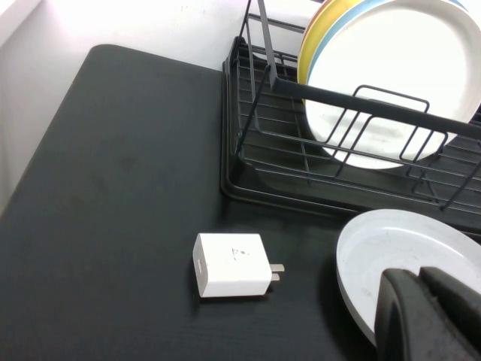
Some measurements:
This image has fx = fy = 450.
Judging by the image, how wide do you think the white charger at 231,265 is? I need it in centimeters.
about 5.2 centimeters
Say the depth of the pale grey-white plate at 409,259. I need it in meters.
about 0.462 meters
